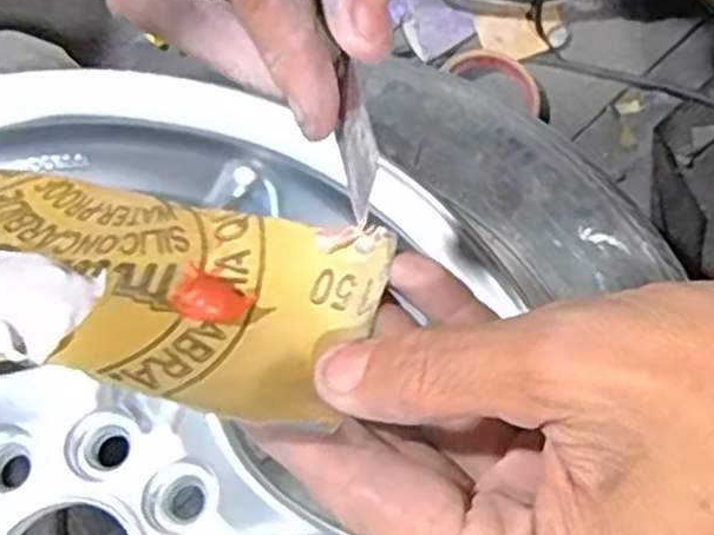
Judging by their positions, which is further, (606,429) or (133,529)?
(133,529)

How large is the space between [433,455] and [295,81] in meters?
0.099

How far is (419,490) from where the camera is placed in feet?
0.564

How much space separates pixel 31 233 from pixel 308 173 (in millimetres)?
198

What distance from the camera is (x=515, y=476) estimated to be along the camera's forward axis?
0.190 metres

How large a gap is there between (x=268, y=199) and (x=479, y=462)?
0.751 ft

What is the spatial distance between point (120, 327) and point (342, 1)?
0.096 m

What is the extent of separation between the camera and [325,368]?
0.668ft

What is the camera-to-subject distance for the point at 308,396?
201 mm

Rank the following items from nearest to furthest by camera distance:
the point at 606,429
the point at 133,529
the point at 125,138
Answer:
the point at 606,429, the point at 133,529, the point at 125,138

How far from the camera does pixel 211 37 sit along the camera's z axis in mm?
235

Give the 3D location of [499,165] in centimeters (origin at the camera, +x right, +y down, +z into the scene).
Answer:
(8.5, -6.0, 50.3)

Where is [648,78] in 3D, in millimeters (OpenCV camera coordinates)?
(238, -154, 680)

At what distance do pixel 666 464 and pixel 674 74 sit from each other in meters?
0.598

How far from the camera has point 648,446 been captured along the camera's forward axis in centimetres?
14.9

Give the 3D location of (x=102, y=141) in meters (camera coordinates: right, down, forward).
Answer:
(-0.112, -0.056, 0.405)

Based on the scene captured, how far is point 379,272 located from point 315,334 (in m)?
0.022

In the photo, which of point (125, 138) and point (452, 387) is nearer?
point (452, 387)

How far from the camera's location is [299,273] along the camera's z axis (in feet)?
0.737

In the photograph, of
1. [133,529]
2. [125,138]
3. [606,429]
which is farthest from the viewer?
[125,138]

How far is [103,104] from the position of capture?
0.404m

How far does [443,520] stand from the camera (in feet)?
0.545
